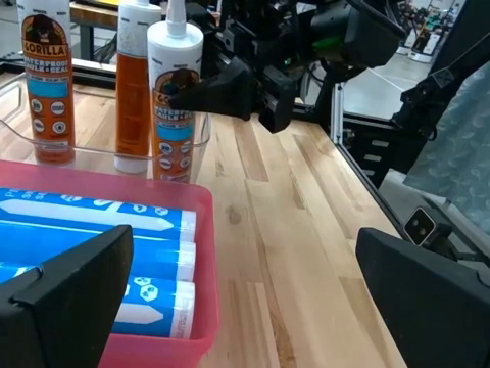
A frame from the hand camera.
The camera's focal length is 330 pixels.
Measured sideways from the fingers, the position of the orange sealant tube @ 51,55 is 0.197 metres left.
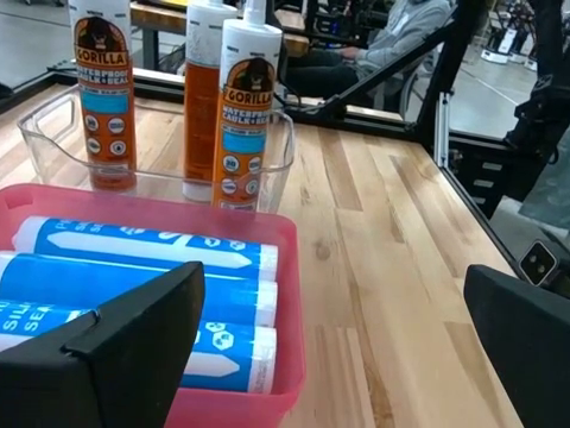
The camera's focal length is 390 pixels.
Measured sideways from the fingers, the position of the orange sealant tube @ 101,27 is 0.194 metres left.
